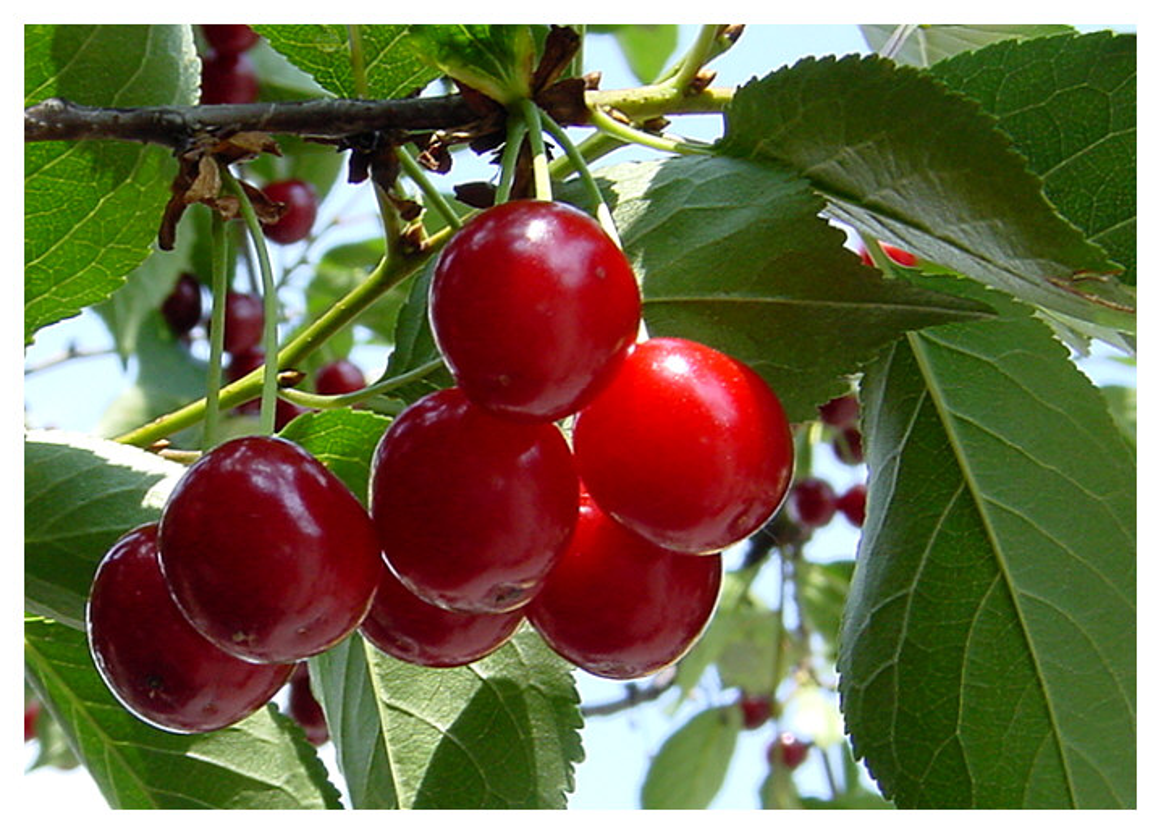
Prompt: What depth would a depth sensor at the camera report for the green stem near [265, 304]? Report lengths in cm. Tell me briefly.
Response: About 21 cm.

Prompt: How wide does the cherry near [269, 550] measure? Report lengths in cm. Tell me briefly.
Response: The cherry near [269, 550]: about 2 cm.

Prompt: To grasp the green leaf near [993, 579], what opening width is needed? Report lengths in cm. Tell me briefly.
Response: It's about 3 cm across.

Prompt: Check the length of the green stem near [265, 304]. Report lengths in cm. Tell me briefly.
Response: That's around 3 cm.

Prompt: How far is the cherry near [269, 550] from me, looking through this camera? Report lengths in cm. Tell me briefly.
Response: 19 cm.

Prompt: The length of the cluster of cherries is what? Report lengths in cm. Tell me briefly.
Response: Somewhere around 6 cm.

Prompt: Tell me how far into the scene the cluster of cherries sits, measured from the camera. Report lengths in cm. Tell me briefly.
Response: It's about 19 cm away.

